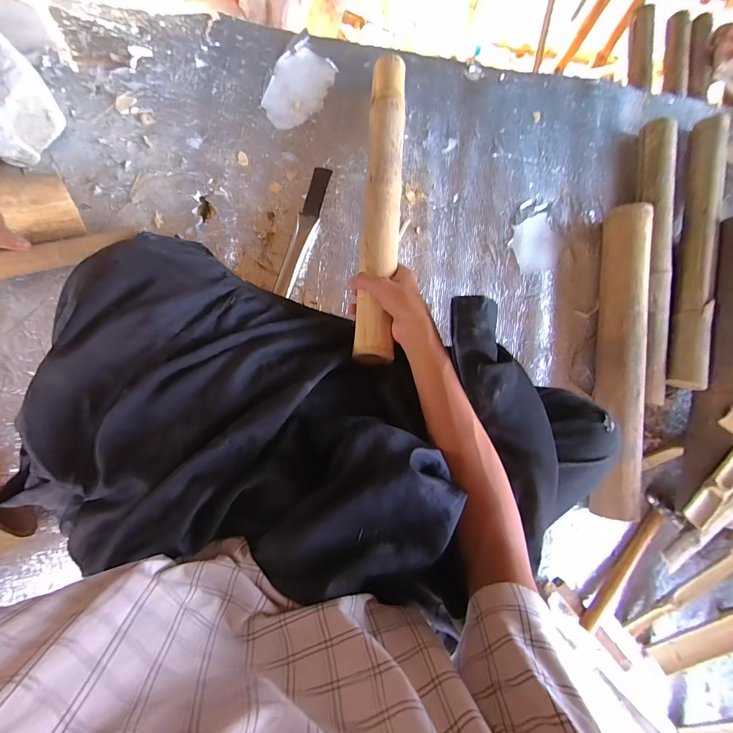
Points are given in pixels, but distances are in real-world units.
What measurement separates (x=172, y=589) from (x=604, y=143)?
3.107ft

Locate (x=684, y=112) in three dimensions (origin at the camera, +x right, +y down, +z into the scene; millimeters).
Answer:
(617, -492, 665)

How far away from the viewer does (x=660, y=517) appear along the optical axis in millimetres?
598

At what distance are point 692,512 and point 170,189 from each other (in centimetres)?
96.5

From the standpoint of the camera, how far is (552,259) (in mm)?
618

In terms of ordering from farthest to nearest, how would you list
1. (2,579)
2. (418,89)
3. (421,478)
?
(418,89), (2,579), (421,478)

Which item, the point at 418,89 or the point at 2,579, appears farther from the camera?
the point at 418,89

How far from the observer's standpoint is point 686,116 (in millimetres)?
667

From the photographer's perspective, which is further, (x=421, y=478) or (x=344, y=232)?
(x=344, y=232)

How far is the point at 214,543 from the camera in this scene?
37.5 centimetres

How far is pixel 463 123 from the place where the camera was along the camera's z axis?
2.079 feet

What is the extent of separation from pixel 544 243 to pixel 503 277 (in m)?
0.098

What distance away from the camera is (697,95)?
0.692 meters

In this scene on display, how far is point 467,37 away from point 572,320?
1143 mm

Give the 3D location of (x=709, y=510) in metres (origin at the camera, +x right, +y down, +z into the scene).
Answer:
(0.507, 0.213, 0.507)

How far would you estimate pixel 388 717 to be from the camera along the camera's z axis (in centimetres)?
24.2

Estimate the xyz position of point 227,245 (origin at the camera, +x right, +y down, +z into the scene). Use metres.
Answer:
(-0.236, -0.205, 0.582)

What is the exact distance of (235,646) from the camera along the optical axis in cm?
30.2

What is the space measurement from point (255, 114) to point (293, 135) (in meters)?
0.076

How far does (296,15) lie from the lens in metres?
0.979

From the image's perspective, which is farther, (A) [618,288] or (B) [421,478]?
(A) [618,288]

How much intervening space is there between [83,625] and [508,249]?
0.700 meters

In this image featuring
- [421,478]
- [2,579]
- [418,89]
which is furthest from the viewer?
[418,89]
